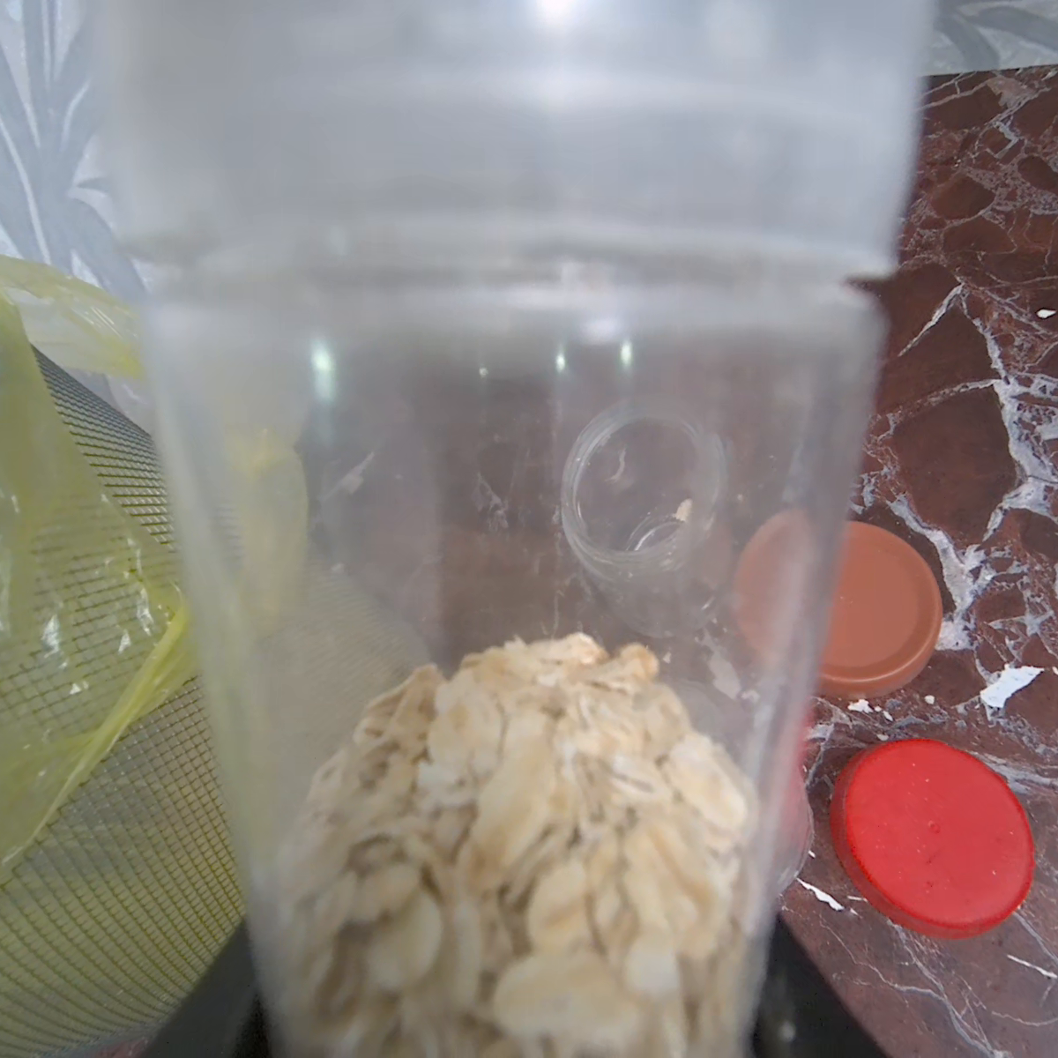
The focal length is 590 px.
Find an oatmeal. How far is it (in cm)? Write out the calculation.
Location: (532, 824)
Edge pixels: (289, 845), (749, 845)
Size in the image = 749 - 289 = 460 px
Actual size: about 4.7 cm
Depth = focal length * actual size / size in the image = 590 * 4.7 / 460 = 6.0 cm
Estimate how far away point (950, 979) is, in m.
0.238
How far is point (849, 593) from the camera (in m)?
0.296
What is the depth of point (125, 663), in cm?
17.0
